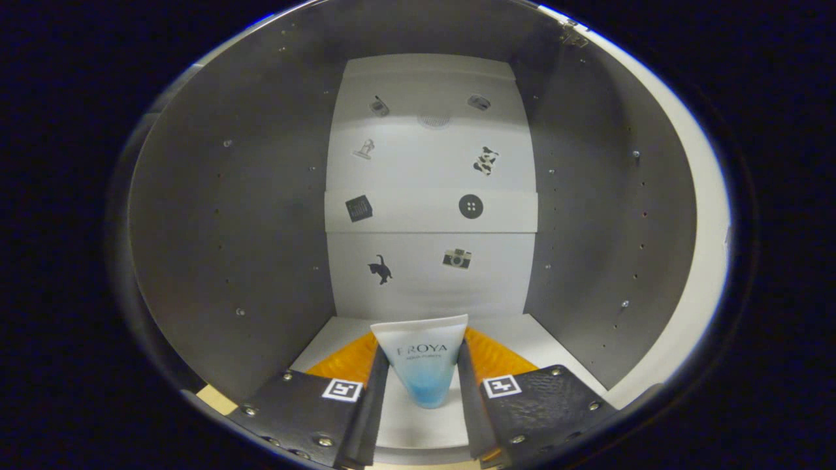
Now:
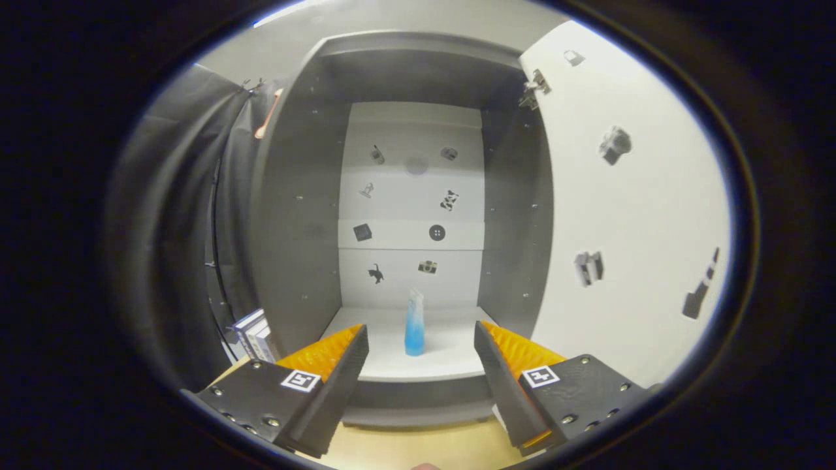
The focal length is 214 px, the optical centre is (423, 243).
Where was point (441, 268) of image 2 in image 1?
[476, 260]
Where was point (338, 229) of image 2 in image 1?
[325, 205]
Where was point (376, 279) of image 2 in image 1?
[381, 278]
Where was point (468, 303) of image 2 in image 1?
[513, 309]
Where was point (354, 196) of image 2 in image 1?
[347, 159]
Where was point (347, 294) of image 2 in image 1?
[341, 299]
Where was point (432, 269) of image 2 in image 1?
[464, 261]
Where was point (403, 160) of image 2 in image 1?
[416, 110]
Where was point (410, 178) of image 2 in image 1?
[427, 131]
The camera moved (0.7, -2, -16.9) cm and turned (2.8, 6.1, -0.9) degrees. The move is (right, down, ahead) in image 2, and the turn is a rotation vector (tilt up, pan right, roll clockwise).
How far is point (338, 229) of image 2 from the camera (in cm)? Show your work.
Match in image 1: (325, 205)
Lens distortion: too large to triangulate
Depth by eye ~ 47.7 cm
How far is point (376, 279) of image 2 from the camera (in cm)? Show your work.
Match in image 1: (381, 278)
Lens distortion: small
Without the rotation = (381, 278) rotated by (-2.8, -6.1, 0.9) degrees = (356, 289)
Disparity in x = 356 - 376 = -20 px
Pixels from centre = 356 - 423 = -67 px
Depth = (focal length * move right - pixels from centre * move ahead) / disparity = (214 * 0.7 - (-67) * (-16.9)) / (-20) = (149.8 - 1132.3) / (-20) = -982.5 / (-20) = 49.1 cm
